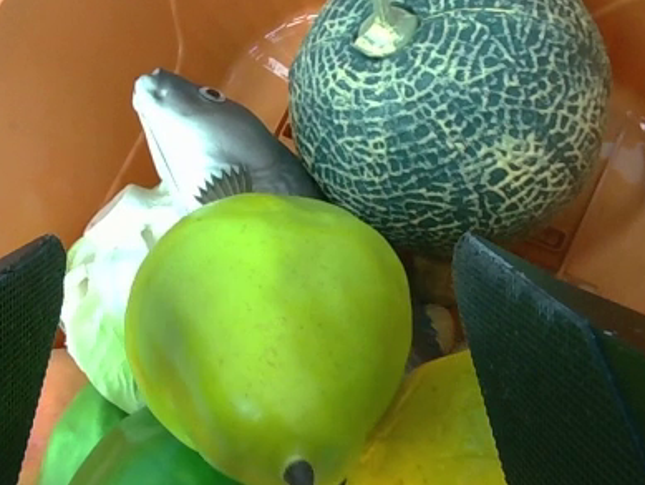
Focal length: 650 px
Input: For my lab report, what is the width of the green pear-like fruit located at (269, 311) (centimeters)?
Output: About 6.8 cm
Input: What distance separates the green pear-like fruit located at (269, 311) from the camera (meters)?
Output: About 0.134 m
